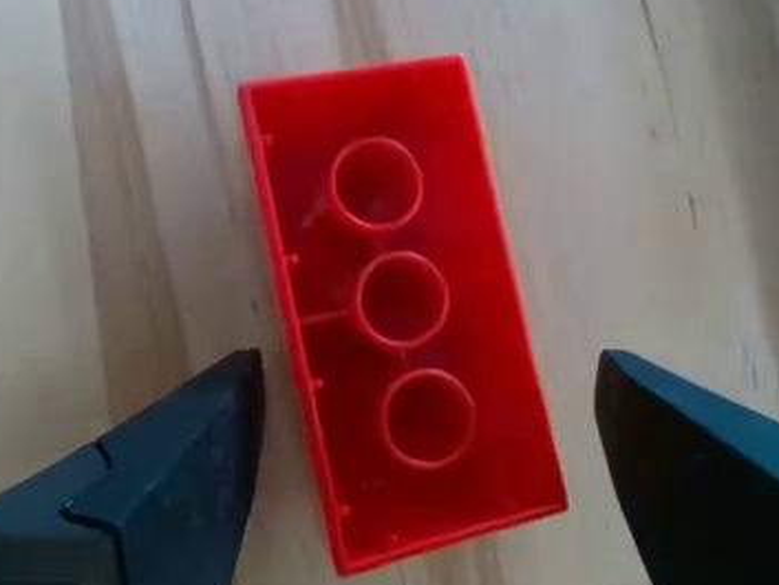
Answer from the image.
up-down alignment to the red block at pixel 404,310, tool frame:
0.6 inches up.
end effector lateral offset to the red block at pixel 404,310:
0.2 inches left.
